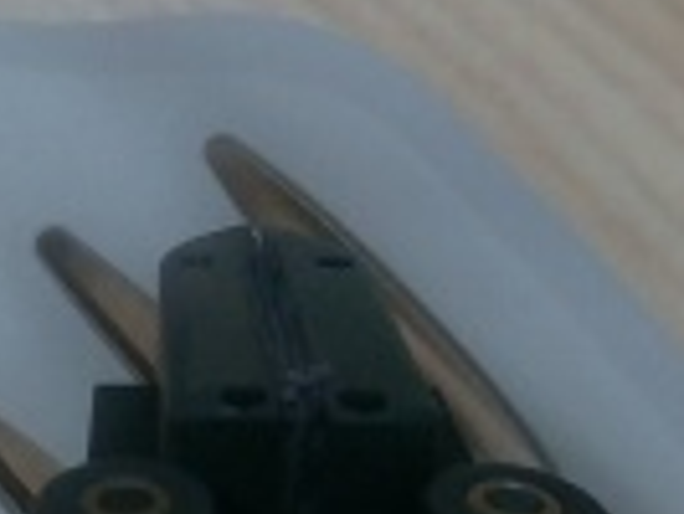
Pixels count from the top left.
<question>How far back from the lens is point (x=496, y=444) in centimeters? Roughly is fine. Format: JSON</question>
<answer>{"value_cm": 12}</answer>
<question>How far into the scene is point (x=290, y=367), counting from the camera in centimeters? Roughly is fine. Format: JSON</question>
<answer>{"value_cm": 9}</answer>
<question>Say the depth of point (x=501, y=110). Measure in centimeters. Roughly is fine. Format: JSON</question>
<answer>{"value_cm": 15}</answer>
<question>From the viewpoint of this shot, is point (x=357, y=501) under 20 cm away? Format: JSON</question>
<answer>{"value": true}</answer>
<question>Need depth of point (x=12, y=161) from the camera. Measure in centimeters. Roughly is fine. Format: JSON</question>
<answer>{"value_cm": 13}</answer>
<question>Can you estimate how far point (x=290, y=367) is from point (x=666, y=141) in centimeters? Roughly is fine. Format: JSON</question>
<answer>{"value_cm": 8}</answer>
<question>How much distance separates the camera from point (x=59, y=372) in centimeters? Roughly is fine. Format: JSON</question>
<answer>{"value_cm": 12}</answer>
